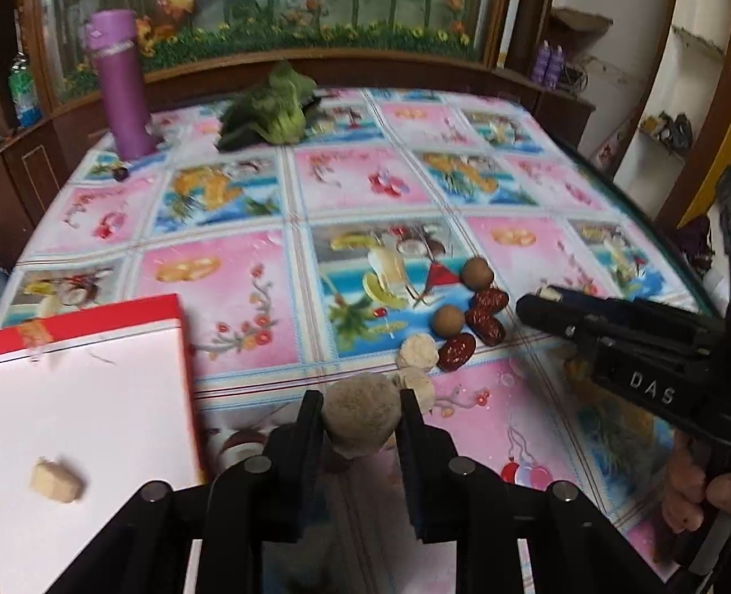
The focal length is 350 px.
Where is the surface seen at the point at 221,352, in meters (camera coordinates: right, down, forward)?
(-0.089, 0.034, 0.198)

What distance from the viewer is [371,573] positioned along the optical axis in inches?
4.91

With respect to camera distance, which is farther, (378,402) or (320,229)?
(320,229)

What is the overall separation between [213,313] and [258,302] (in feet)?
0.105

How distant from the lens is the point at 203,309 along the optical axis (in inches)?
8.57

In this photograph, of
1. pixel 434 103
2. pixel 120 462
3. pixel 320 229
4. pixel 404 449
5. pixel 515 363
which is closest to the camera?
pixel 404 449

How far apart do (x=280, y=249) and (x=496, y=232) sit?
198mm

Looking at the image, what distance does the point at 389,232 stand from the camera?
286 mm

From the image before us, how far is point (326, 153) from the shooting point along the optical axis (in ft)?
1.237

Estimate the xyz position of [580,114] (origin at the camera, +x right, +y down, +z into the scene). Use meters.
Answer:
(1.045, -0.900, 1.260)

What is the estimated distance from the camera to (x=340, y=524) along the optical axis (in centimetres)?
14.0

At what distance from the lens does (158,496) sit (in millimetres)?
58

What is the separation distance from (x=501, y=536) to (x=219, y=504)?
0.191 feet

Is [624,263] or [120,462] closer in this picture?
[120,462]

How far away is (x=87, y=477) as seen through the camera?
0.123 meters

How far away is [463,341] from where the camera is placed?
0.663 feet

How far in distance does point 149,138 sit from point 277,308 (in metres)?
0.354
